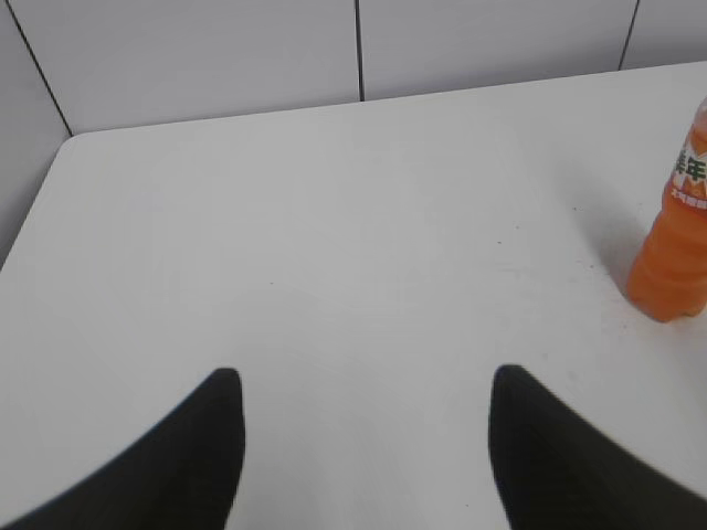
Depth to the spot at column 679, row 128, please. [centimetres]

64.1cm.

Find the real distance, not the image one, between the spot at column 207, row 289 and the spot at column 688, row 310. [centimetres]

40.6cm.

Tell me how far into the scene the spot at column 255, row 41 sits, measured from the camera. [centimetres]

66.2cm.

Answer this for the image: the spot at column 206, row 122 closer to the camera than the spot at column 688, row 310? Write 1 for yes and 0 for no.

0

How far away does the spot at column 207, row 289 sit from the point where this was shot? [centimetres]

49.5cm.

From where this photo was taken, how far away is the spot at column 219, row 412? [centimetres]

10.2cm.

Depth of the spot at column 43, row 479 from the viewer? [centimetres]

37.3cm.

